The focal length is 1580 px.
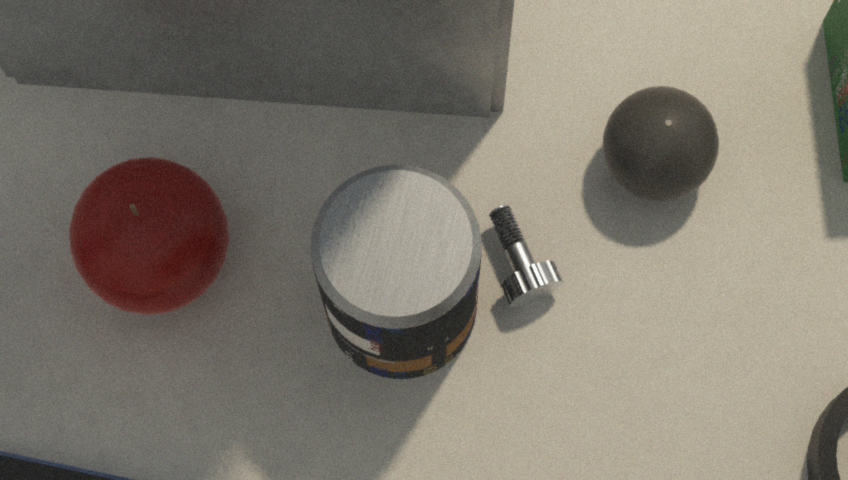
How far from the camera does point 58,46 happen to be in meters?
0.771

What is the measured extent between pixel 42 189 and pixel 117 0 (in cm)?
13.4

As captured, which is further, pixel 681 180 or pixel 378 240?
pixel 681 180

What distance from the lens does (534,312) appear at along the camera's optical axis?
0.783 m

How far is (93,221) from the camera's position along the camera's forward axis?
0.731 m

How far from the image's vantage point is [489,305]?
784 millimetres

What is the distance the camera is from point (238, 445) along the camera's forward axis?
76.5 centimetres

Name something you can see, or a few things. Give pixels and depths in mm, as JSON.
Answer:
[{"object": "can", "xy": [398, 269], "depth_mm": 676}]

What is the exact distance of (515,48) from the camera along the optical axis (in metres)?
0.825

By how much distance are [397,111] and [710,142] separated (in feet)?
0.533

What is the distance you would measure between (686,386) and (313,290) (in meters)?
0.189

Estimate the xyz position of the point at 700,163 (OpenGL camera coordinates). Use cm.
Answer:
(13.2, 3.7, -75.8)

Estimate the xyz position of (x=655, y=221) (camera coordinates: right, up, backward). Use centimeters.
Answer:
(11.7, 0.9, -79.6)

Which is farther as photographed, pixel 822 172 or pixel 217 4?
pixel 822 172

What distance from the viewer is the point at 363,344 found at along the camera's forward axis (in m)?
0.715

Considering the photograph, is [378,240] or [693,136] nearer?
[378,240]

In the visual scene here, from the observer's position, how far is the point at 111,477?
753 millimetres

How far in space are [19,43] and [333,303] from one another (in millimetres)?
222
